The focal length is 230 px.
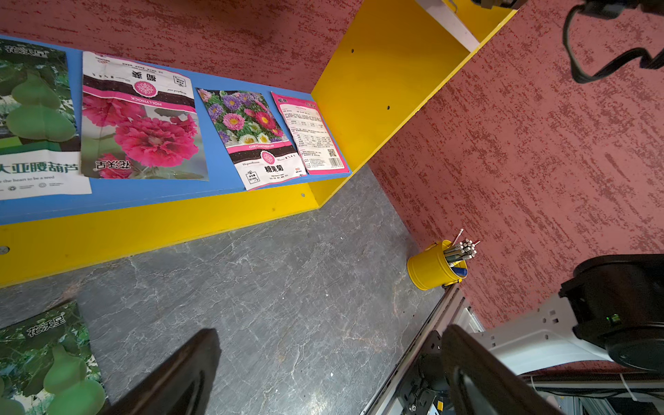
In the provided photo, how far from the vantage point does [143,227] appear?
345mm

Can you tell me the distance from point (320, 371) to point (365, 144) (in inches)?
15.12

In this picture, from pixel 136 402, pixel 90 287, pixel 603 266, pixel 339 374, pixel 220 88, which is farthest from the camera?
pixel 339 374

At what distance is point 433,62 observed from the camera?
0.331m

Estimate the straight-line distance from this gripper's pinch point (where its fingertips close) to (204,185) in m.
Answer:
0.255

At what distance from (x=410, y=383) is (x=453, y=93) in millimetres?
665

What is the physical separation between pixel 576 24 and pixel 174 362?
771 millimetres

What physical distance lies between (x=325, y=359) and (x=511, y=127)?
0.645m

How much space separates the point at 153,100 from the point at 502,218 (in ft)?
2.541

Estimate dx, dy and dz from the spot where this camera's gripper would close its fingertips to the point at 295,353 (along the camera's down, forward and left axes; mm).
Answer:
(181, 294, 56)

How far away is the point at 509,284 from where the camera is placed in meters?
0.644

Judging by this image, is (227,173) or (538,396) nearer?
(538,396)

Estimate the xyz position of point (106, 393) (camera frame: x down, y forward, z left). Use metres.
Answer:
(0.195, 0.259, 0.248)

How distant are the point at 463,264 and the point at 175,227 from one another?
0.630 m

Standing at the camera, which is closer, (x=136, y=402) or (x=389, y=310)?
(x=136, y=402)

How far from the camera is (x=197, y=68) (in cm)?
52.3

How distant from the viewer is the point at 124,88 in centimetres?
28.1

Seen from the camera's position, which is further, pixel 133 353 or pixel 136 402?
pixel 133 353

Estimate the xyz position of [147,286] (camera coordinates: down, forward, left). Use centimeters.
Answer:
(10.4, 32.1, 25.1)

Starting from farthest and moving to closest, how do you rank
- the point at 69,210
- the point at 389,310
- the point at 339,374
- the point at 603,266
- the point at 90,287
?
the point at 389,310 > the point at 339,374 > the point at 90,287 > the point at 603,266 > the point at 69,210

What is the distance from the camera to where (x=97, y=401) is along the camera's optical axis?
252mm

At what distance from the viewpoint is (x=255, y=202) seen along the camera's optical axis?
46.9 centimetres

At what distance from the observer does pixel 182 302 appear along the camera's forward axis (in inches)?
13.18

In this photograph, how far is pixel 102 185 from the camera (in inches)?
8.91

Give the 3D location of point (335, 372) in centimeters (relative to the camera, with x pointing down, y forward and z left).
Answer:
(27.6, 41.1, -1.1)

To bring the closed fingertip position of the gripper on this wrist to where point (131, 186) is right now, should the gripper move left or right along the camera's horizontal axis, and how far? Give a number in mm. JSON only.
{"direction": "left", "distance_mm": 203}

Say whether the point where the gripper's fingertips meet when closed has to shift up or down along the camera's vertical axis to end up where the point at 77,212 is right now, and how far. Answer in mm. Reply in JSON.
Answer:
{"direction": "up", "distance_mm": 45}
